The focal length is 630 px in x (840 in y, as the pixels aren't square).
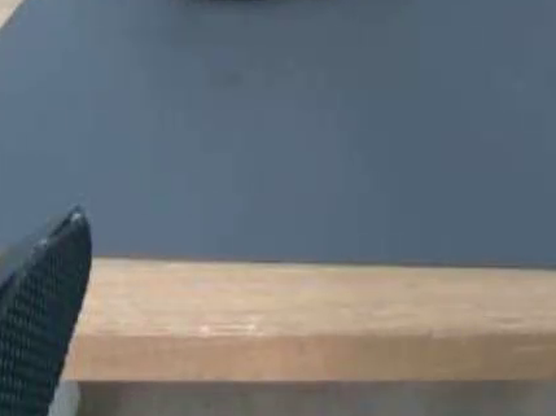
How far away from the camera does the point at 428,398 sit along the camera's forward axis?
1.193 metres

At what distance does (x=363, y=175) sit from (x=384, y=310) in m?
0.074

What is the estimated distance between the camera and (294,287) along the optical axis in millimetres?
250

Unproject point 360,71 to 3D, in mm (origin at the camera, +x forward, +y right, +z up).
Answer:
(373, 50, 61)

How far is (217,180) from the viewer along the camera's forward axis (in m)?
0.299

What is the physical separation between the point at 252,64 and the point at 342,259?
0.495ft

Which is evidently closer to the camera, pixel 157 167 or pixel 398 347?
pixel 398 347

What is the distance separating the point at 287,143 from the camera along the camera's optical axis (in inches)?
12.58

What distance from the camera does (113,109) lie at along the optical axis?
345mm

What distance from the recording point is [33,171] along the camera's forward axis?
30.4 centimetres

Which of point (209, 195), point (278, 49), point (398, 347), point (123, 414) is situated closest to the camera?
point (398, 347)

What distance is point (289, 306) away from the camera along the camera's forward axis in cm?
24.2

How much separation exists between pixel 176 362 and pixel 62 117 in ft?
0.500

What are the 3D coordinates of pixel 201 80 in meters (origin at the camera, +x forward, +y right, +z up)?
(0.365, -0.044, 0.055)

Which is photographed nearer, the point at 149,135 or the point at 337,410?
the point at 149,135

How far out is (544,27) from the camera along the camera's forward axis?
414mm

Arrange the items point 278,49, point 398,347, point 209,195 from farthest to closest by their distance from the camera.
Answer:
point 278,49
point 209,195
point 398,347

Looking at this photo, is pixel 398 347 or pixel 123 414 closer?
pixel 398 347

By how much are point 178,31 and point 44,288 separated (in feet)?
1.081

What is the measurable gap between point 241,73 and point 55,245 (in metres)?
0.278

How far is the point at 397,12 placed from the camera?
1.420 feet

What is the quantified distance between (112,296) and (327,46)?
0.675 feet

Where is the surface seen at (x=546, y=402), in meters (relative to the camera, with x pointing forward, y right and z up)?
(1.200, 0.510, -0.276)
